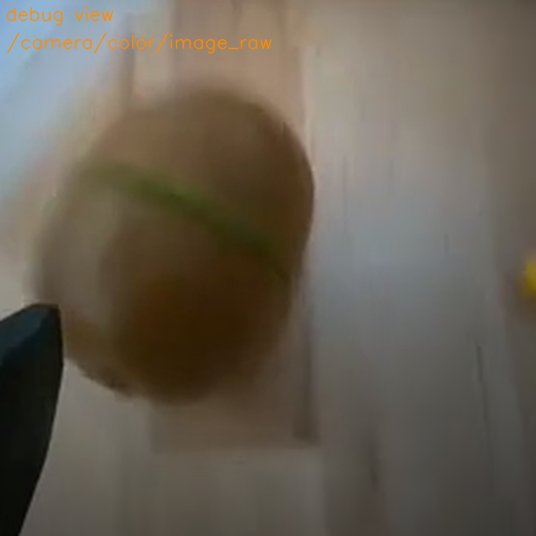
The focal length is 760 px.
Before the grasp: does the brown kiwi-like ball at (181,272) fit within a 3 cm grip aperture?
no
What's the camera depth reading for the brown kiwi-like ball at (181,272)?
The brown kiwi-like ball at (181,272) sits 14.0 cm from the camera.
